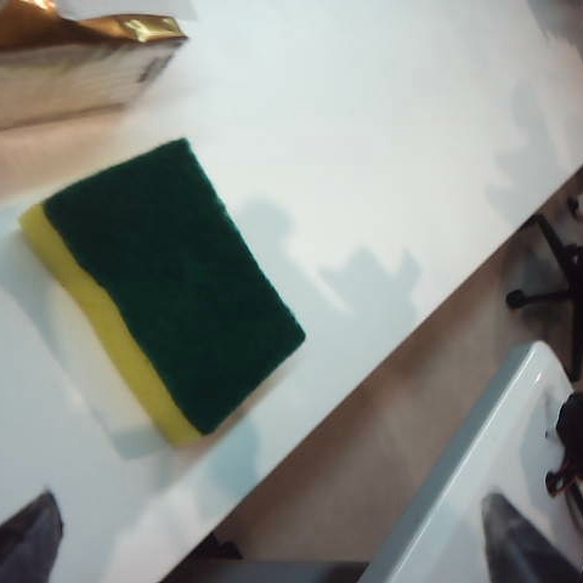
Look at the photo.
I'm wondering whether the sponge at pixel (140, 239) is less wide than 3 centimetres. no
